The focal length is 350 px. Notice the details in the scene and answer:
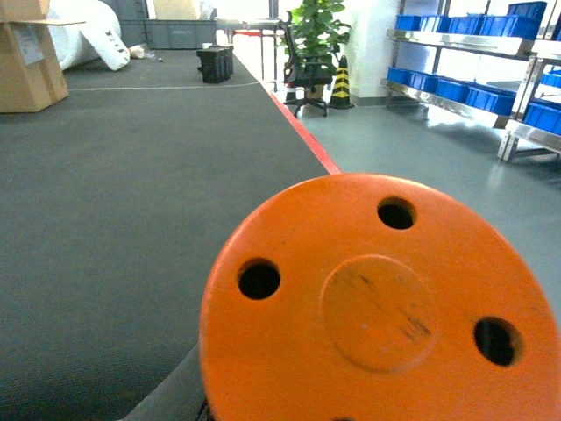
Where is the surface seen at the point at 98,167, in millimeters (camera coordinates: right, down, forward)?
(-394, -107, 736)

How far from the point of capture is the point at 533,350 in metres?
0.064

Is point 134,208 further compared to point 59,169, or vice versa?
point 59,169

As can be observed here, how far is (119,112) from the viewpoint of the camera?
43.97 inches

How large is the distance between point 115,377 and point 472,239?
35.4 centimetres

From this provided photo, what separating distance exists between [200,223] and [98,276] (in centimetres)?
16.4

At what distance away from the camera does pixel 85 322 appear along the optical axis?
375mm

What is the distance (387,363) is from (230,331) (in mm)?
30

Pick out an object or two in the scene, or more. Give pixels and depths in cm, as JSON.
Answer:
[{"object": "orange cap", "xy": [377, 307], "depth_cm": 7.0}]

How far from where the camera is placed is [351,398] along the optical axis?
0.204 feet

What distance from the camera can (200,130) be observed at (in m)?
0.967

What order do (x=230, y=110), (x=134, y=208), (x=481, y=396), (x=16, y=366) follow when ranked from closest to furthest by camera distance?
(x=481, y=396), (x=16, y=366), (x=134, y=208), (x=230, y=110)

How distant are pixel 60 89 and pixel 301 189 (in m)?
1.482

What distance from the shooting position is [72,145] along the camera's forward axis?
33.50 inches

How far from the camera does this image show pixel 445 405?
0.060 metres

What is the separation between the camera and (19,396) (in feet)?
1.028

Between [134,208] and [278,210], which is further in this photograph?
[134,208]

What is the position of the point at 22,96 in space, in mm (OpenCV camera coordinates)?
(-803, -371, 1065)
